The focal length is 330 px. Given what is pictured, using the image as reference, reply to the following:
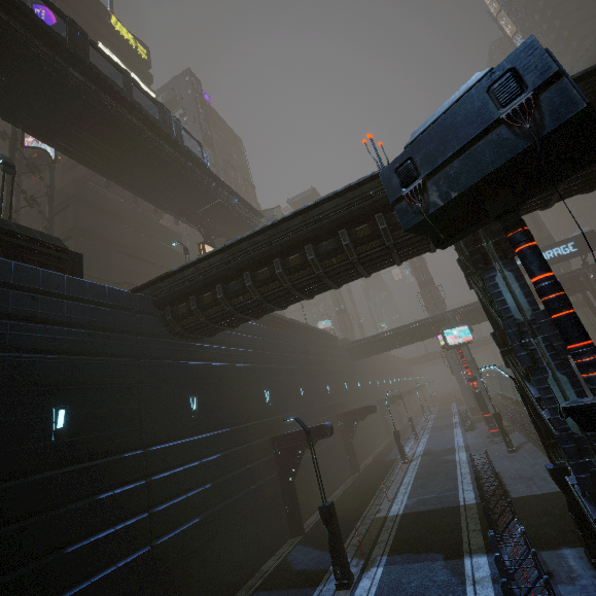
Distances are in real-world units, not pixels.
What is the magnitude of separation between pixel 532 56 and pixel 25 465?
519 inches

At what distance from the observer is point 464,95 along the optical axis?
4.60 m

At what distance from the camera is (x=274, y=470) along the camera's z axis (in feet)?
59.9

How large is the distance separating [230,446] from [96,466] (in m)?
6.65

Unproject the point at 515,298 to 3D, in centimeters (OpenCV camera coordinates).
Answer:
(631, -2, 954)

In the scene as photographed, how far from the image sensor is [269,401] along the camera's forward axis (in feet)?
67.7

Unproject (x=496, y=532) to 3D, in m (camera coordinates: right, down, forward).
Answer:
(6.84, 8.05, 11.59)

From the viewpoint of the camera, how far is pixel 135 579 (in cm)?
998

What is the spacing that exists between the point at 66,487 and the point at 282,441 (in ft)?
37.2

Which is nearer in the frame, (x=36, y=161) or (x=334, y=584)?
(x=334, y=584)

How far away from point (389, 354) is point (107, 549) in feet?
240

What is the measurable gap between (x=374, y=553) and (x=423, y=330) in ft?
90.7

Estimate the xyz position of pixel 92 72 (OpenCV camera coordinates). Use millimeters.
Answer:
(-10512, -11551, 16485)

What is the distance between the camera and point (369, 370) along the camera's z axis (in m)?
49.7

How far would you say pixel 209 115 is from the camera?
57.1m

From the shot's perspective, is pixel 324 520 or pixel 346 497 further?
pixel 346 497

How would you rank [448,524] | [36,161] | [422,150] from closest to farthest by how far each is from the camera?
[422,150]
[448,524]
[36,161]

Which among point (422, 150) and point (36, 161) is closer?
point (422, 150)

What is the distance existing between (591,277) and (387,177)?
4137 cm

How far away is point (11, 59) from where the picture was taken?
568 inches

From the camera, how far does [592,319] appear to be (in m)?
39.7

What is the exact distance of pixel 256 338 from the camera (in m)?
21.6

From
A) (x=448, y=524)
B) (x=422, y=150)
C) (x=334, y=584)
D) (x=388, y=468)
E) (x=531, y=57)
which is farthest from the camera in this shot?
(x=388, y=468)
